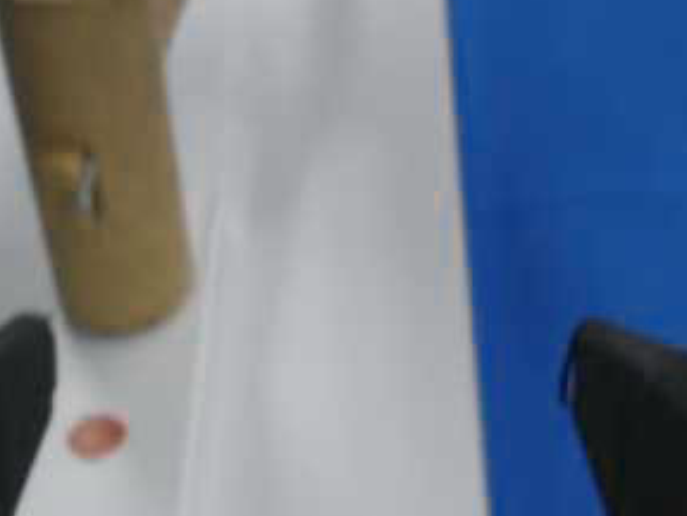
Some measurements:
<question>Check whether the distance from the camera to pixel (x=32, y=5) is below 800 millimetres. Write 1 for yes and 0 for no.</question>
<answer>1</answer>
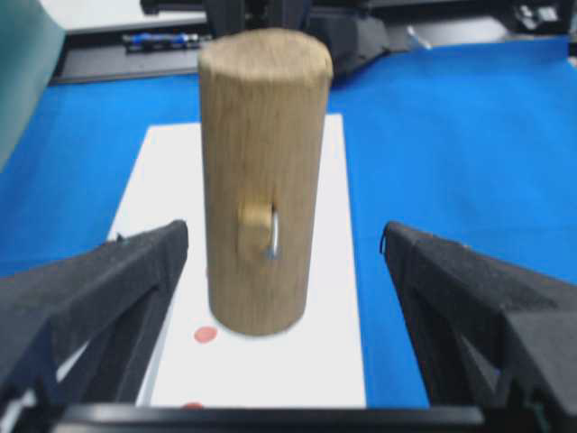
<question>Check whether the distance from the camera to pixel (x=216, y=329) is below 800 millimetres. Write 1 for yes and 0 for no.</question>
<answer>1</answer>
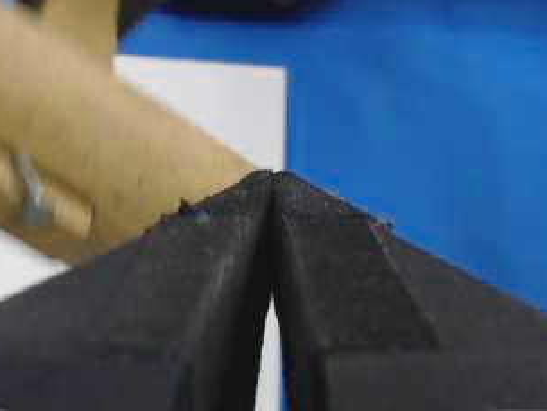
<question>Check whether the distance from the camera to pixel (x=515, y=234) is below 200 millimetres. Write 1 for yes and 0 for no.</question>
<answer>1</answer>
